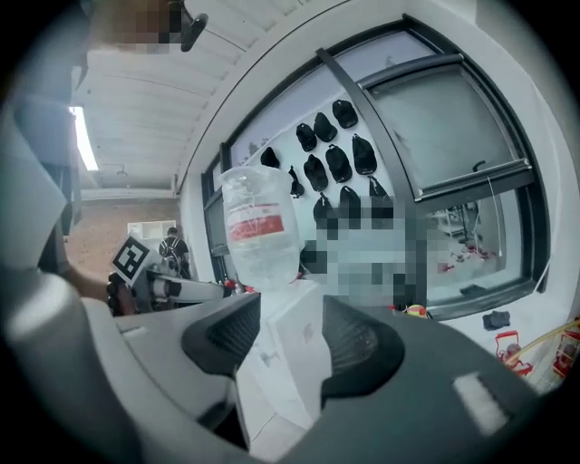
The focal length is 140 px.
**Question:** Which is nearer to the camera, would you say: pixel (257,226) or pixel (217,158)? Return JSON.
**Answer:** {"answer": "pixel (257,226)"}

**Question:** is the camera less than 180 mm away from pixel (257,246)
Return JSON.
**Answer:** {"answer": false}

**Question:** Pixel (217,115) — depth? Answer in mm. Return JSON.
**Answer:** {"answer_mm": 1237}

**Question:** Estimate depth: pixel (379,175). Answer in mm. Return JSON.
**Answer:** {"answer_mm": 701}

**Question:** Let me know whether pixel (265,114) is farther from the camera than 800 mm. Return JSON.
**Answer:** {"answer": true}

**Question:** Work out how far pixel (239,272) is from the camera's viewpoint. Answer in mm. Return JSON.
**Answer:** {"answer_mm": 473}

